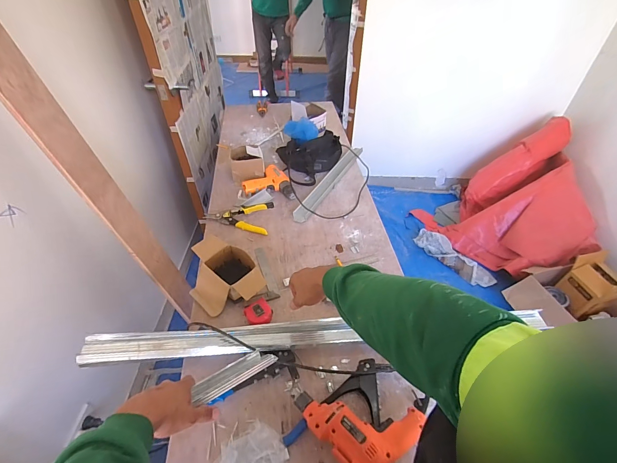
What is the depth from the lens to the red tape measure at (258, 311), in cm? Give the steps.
Edge pixels: (243, 311), (272, 311)
Physical span parallel to the image plane ≈ 7.7 cm
Span in pixels = 272 − 243 = 29 px
Focal length ≈ 320 px
Distance = focal length × physical span / span in pixels = 320 × 7.7 / 29 = 85.0 cm
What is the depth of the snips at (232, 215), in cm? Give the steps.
Edge pixels: (203, 217), (267, 232)
Physical span parallel to the image plane ≈ 23.0 cm
Span in pixels = √((267 − 203)² + (232 − 217)²) = 66 px
Distance = focal length × physical span / span in pixels = 320 × 23.0 / 66 = 111.5 cm
